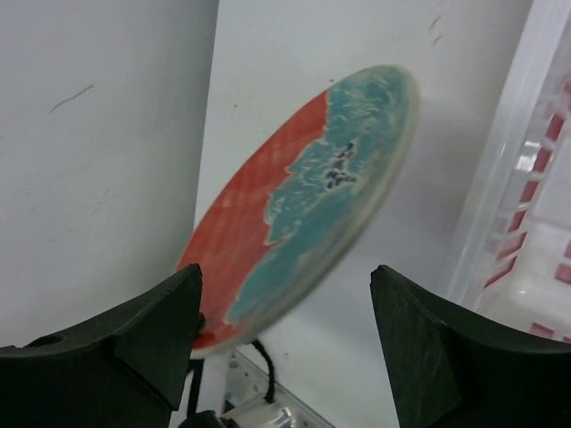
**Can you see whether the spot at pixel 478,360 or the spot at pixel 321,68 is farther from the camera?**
the spot at pixel 321,68

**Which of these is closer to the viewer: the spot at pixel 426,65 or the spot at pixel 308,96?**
the spot at pixel 426,65

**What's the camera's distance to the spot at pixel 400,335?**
around 110 millimeters

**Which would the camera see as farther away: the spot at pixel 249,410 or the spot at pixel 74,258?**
the spot at pixel 74,258

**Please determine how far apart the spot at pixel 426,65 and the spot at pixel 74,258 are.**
around 598 millimeters

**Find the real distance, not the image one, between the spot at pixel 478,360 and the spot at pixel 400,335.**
around 47 millimeters

